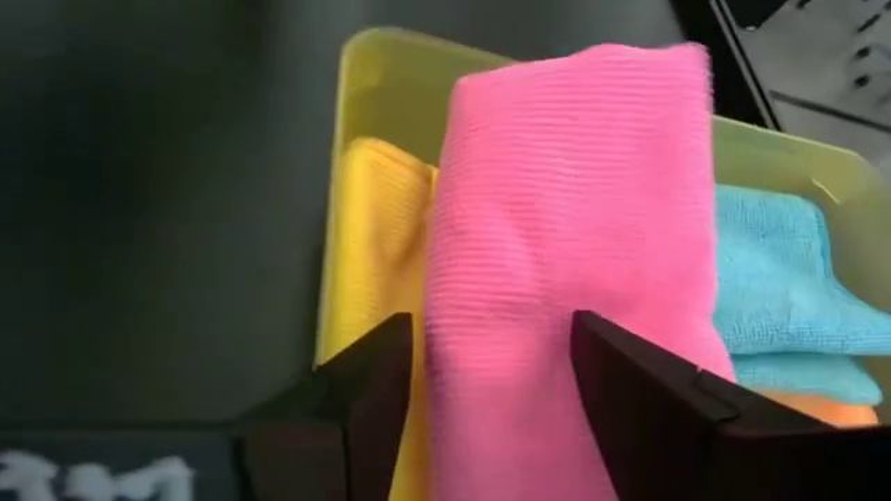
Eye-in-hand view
Prompt: Forward distance along the approach axis, fingertips to the folded pink towel located at <557, 237>, in meters?
Response: About 0.011 m

Prompt: How do I reposition the tool tip sideways and up or down so it's aimed at the folded pink towel located at <557, 237>, in meters?
Response: Right by 0.017 m and up by 0.020 m

Prompt: Give the distance from the end effector fingertips to the yellow towel located at <373, 209>. (in meters)
Response: About 0.049 m

